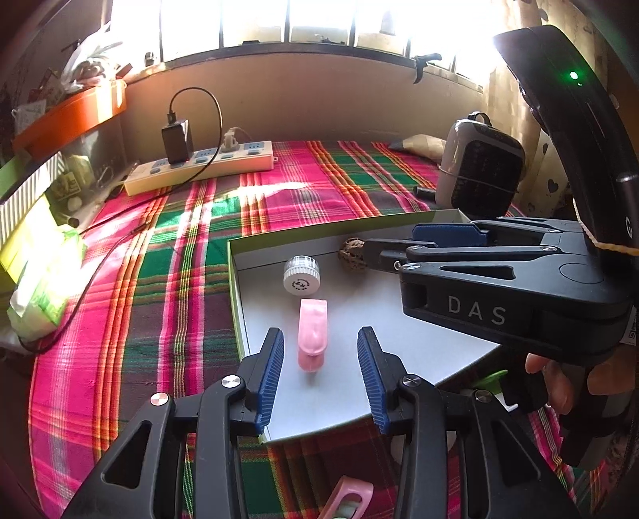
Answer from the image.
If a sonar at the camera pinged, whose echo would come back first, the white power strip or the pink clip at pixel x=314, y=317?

The pink clip

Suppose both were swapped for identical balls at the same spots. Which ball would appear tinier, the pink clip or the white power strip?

The white power strip

